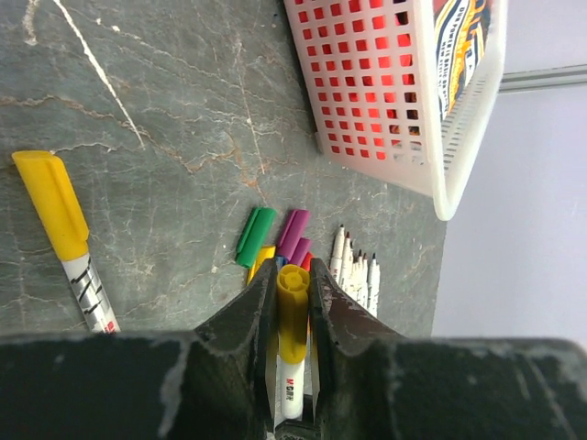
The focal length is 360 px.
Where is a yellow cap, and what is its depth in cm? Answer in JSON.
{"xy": [43, 173], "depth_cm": 12.3}
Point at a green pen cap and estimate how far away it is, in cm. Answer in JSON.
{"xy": [260, 222], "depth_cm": 22.9}
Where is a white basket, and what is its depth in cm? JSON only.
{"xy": [423, 153], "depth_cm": 21.6}
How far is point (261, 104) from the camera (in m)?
0.232
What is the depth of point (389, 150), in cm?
23.8
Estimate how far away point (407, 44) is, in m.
0.186
